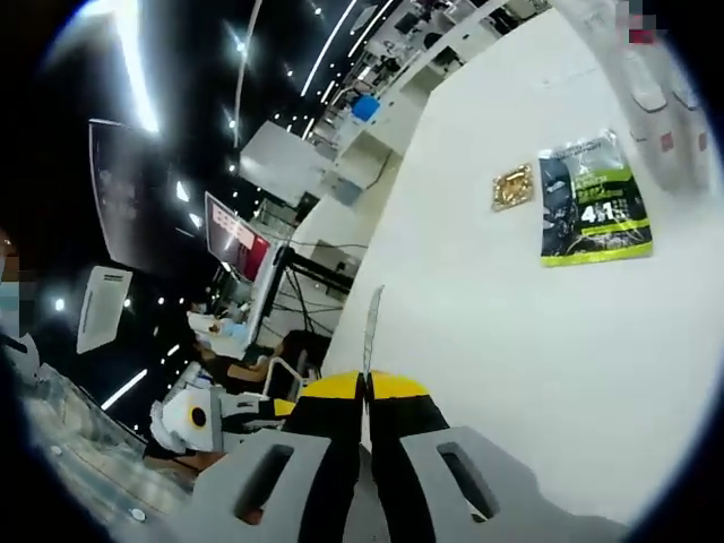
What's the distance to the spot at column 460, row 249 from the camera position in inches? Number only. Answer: 11.4
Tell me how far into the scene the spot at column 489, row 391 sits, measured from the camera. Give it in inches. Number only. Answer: 6.5
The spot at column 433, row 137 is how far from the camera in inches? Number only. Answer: 21.2
